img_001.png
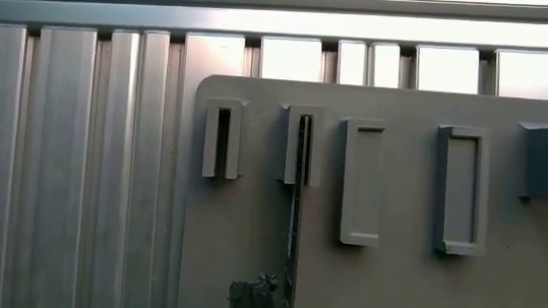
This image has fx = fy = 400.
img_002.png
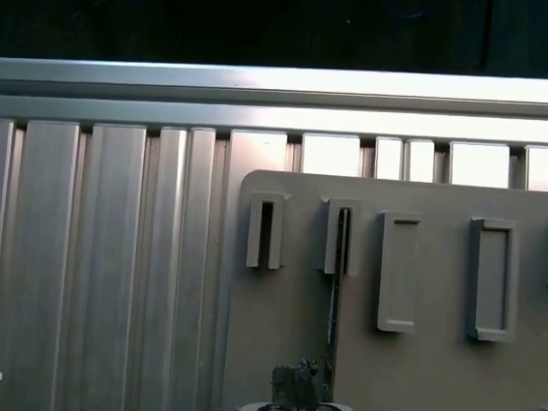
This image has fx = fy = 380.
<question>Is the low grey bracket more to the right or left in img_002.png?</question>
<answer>Right</answer>
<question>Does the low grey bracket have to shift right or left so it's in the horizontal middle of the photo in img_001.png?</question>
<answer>Left</answer>
